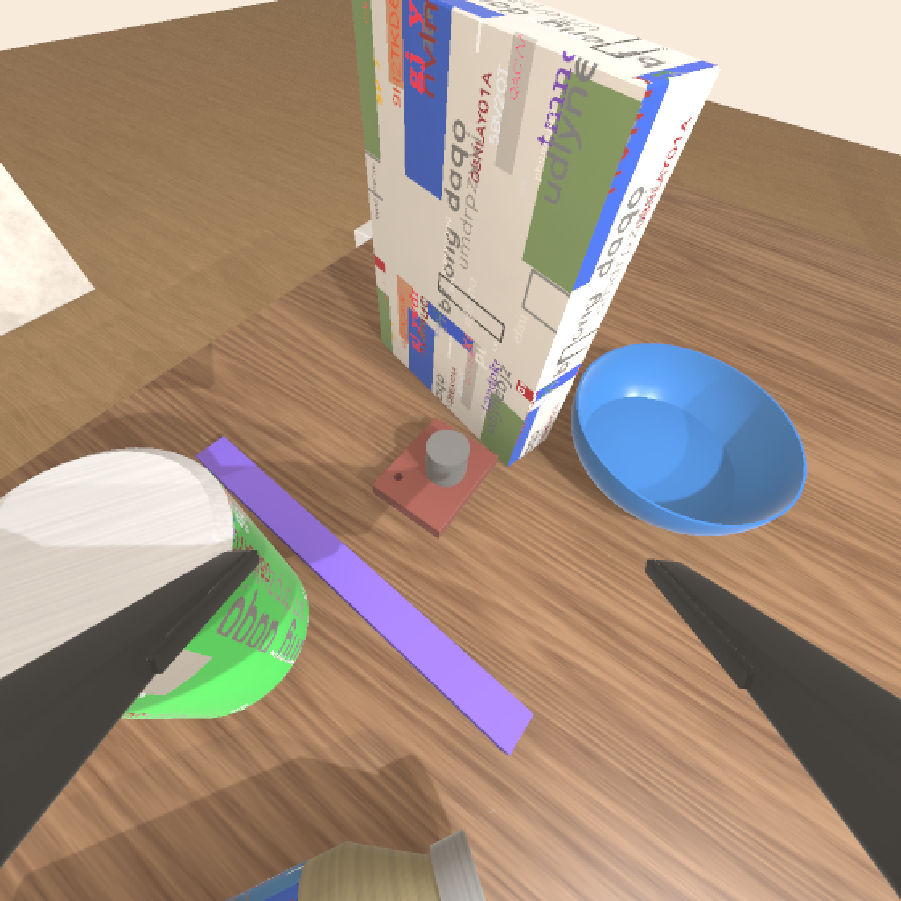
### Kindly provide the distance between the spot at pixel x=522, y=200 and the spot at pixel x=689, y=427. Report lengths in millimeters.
211 mm

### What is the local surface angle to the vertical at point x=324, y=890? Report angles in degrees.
38°

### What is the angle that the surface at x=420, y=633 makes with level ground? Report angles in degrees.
0°

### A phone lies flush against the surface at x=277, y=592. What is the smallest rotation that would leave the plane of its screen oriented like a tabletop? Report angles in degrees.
90°

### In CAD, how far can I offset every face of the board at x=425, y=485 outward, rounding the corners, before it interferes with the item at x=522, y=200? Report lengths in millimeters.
4 mm

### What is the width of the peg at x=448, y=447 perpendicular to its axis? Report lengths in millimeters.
24 mm

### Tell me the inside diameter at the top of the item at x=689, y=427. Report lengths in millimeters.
130 mm

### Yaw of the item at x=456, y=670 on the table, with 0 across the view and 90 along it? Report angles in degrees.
39°

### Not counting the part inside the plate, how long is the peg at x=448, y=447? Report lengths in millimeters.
24 mm

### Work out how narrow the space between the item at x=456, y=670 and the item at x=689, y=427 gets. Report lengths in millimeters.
113 mm

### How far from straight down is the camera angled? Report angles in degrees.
33°

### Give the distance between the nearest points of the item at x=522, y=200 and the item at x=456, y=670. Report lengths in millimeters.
104 mm

